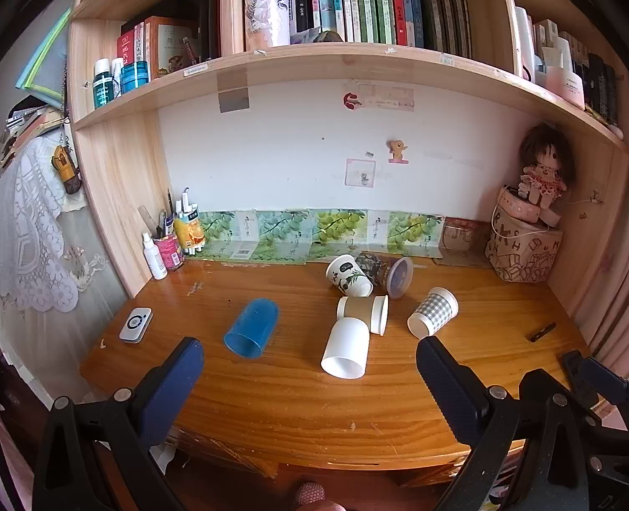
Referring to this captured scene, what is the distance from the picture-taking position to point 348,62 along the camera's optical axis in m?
0.286

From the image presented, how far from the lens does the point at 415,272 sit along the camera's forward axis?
59.5 cm

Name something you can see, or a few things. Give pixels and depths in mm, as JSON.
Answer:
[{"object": "white remote", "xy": [136, 325], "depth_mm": 437}, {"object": "wooden desk", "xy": [291, 400], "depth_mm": 339}, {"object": "patterned cup", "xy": [387, 273], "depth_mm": 490}, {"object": "grey checked cup", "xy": [433, 312], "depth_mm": 405}, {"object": "brown-sleeved cup", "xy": [364, 313], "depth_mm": 418}, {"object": "panda-print cup", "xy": [348, 275], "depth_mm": 505}]

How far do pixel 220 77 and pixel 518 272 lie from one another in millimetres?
786

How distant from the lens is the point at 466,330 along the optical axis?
428 millimetres

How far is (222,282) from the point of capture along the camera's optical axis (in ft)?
1.931

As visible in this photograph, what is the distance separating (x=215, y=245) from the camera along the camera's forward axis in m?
0.741

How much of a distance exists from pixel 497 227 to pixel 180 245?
0.882 m

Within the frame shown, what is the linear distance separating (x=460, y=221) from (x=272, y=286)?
20.87 inches

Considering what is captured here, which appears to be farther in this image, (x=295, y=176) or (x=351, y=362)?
(x=295, y=176)

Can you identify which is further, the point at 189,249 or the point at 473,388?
the point at 189,249

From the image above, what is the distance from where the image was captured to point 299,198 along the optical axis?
2.169 feet

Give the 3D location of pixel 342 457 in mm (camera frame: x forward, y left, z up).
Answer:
(259, -38, -264)

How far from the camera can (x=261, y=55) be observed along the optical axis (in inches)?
9.53

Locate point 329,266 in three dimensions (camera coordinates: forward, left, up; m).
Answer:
(0.533, -0.032, -0.022)

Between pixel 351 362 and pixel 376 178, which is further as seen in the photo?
pixel 376 178

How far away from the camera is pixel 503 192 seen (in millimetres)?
521

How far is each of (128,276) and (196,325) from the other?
9.85 inches
